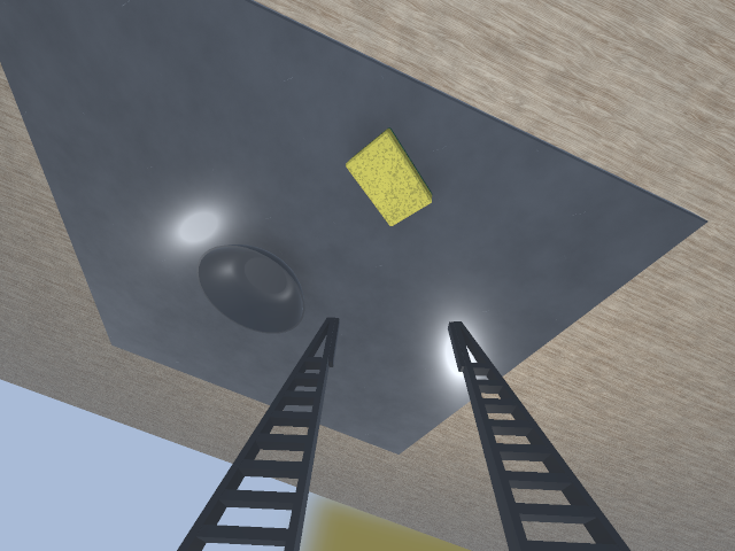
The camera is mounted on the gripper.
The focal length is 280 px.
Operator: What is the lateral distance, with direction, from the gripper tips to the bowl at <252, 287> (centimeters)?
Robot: left: 22.2 cm
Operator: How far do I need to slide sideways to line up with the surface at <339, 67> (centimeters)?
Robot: left: 4.9 cm
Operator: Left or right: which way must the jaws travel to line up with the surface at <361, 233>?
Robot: left
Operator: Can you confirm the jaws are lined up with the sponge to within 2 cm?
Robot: yes
